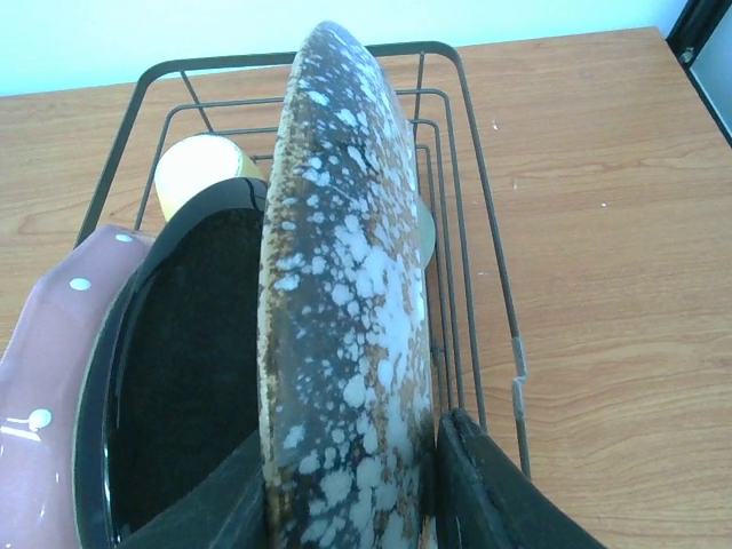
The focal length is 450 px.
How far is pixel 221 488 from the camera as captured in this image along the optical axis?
2.40 inches

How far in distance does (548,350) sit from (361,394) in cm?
30.3

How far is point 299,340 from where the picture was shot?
0.215ft

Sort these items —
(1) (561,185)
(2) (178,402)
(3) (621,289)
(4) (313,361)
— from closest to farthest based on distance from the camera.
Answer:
(4) (313,361)
(2) (178,402)
(3) (621,289)
(1) (561,185)

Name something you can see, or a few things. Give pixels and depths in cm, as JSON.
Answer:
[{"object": "speckled plate", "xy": [343, 320], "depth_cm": 7.1}, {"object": "dark plate", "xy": [183, 366], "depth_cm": 15.3}]

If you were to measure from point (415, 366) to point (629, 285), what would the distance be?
0.339 m

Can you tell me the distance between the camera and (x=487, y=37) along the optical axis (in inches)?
20.32

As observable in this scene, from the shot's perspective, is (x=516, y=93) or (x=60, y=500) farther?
(x=516, y=93)

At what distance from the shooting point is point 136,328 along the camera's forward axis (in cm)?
14.0

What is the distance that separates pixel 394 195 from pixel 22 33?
0.597 m

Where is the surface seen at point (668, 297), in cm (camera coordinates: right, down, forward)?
(23.9, 2.0, 34.9)

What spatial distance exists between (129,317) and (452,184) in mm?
335

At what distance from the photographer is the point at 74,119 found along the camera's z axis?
50.4 centimetres

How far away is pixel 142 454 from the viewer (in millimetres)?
131

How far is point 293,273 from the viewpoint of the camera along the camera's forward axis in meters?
0.068

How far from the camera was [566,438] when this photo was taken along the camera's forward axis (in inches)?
12.04

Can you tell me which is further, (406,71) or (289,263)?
(406,71)

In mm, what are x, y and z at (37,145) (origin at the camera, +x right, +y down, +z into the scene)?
(-362, -140, 488)
